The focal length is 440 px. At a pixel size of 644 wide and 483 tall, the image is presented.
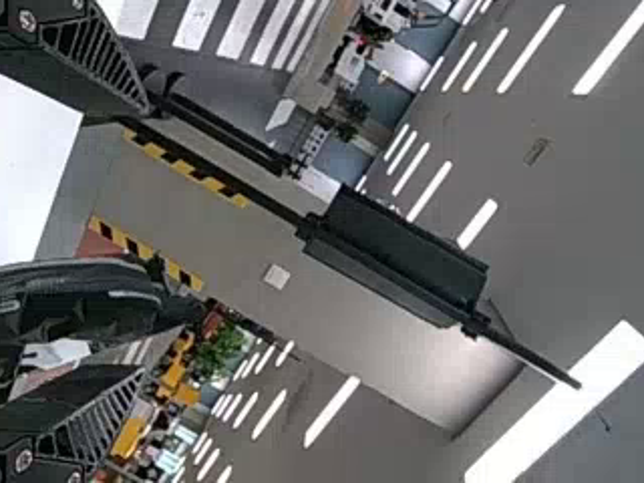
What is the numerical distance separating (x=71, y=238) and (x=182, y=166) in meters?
0.81

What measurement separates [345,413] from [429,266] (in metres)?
3.45

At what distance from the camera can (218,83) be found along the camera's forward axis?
10.866ft

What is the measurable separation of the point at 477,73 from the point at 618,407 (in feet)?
22.81

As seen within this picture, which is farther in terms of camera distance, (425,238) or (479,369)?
(479,369)

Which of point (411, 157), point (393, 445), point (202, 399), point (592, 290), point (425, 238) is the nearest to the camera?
point (425, 238)

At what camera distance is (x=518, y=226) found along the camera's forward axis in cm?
353.2

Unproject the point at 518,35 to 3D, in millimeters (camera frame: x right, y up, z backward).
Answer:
(2942, 3108, -6590)

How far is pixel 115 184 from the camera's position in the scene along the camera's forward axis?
2.43 metres

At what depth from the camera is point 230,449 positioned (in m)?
8.47

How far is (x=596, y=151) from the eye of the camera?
308.1cm

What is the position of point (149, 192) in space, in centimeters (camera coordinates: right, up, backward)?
(-97.3, 27.9, -242.2)

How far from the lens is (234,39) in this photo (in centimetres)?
309.0

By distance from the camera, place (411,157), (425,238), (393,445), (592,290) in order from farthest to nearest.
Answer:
(411,157) → (393,445) → (592,290) → (425,238)

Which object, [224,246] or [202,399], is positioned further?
[202,399]

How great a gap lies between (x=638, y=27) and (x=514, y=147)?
1.34 meters

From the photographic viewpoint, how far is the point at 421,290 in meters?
1.71

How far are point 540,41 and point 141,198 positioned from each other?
530.8cm

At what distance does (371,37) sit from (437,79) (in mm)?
3373

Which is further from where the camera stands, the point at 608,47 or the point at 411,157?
the point at 411,157

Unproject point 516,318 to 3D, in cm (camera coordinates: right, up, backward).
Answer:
(127.6, -51.1, -291.0)

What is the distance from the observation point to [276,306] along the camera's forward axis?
2.59 metres

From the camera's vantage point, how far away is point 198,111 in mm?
2475
